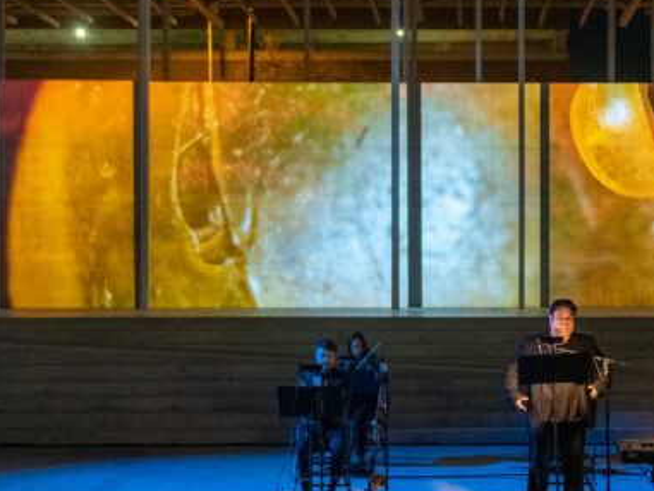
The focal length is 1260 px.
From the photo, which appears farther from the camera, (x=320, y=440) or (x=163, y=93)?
(x=163, y=93)

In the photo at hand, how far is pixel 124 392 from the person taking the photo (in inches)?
572

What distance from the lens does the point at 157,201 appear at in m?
19.1

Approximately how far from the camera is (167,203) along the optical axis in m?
19.1

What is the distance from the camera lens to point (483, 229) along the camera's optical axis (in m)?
18.6

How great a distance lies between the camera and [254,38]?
31.3m

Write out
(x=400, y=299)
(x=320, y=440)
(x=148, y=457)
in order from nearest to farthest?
(x=320, y=440) → (x=148, y=457) → (x=400, y=299)

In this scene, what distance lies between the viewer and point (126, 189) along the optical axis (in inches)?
752

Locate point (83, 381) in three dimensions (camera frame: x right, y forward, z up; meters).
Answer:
(-2.60, 14.62, -1.45)

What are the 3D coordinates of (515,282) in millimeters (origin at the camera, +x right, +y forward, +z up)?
(2766, 18536, -555)

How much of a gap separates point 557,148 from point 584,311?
2668mm

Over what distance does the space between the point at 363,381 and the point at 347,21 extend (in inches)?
808

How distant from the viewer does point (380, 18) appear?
29434 mm

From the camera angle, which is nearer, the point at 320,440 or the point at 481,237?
the point at 320,440

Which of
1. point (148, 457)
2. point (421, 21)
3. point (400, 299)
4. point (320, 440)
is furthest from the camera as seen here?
point (421, 21)

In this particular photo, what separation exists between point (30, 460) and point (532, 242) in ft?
26.7

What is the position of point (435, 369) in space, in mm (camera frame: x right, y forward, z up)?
(1253, 14733, -1429)

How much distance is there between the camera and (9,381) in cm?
1467

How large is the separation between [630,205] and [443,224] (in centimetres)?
280

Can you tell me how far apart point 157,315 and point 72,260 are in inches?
124

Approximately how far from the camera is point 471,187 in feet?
61.1

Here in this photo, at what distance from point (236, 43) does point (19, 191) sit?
506 inches

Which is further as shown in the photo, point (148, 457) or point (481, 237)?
point (481, 237)
